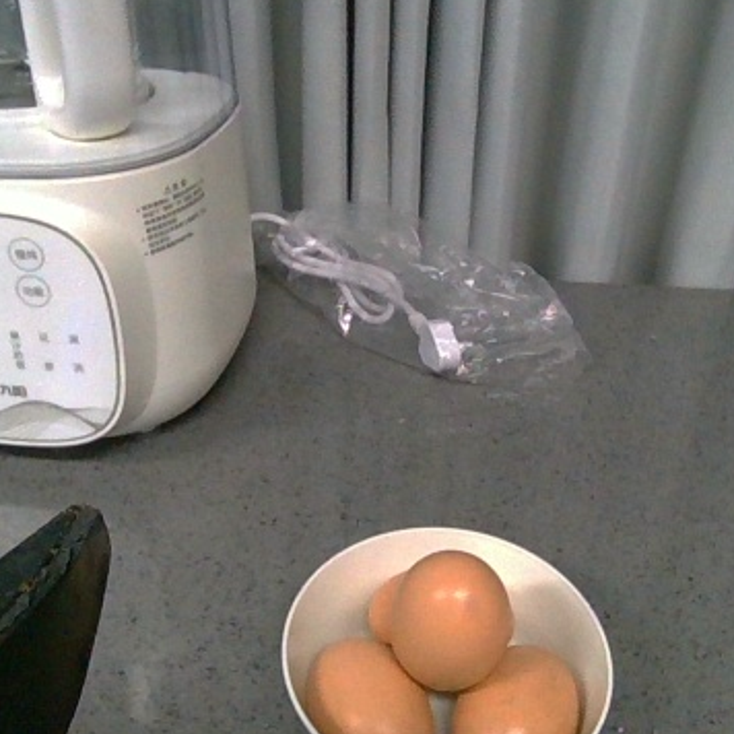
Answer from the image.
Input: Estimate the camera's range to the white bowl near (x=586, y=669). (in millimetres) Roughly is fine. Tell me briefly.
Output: Roughly 301 millimeters from the viewpoint.
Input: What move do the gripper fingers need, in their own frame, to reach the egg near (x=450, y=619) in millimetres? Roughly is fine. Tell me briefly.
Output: Looks like 22 millimeters right, 146 millimeters down and 117 millimeters forward.
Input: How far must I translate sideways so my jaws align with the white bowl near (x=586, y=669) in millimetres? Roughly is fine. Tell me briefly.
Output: 75 millimeters right.
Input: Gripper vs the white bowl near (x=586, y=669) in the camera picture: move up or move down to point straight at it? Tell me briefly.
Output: Nudge it down.
